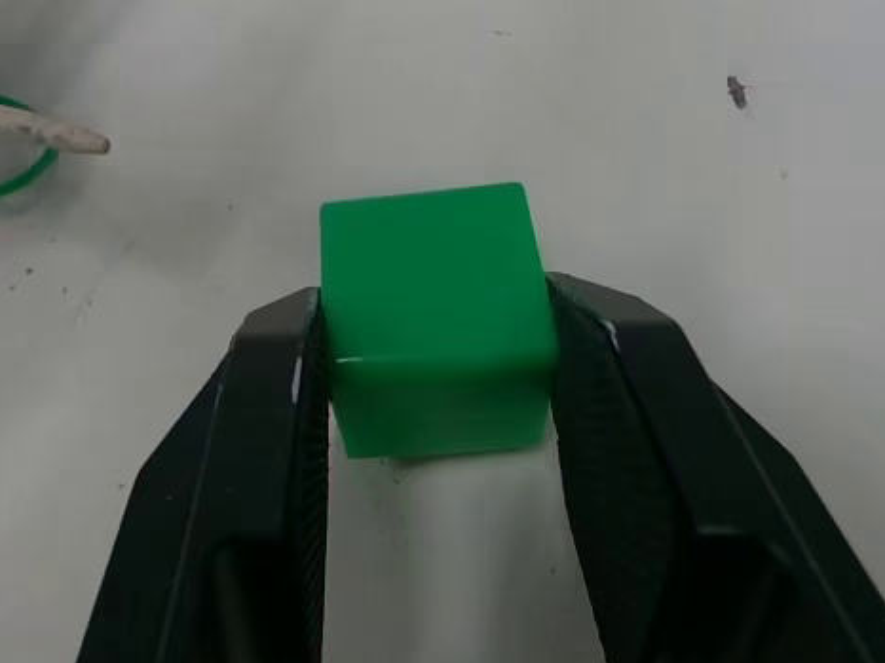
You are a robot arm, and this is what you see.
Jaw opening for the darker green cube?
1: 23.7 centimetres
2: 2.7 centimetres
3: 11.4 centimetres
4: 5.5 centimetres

2

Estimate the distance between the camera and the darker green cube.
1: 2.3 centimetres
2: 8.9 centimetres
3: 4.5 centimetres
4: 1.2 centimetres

2

